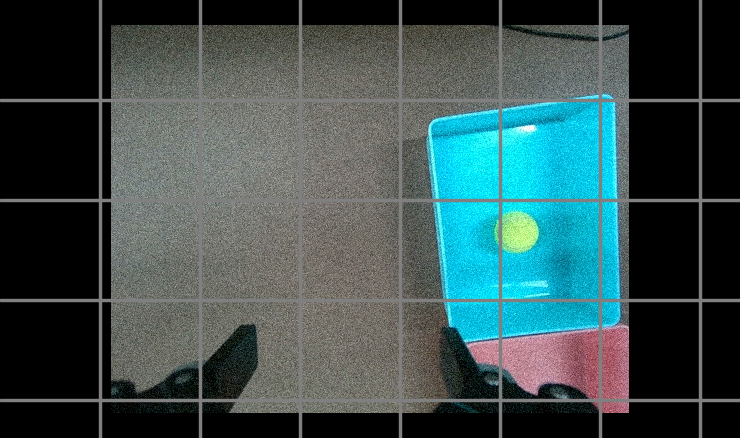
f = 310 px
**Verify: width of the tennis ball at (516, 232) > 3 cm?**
yes

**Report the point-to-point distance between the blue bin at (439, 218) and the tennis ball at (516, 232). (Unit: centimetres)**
about 12.8 cm

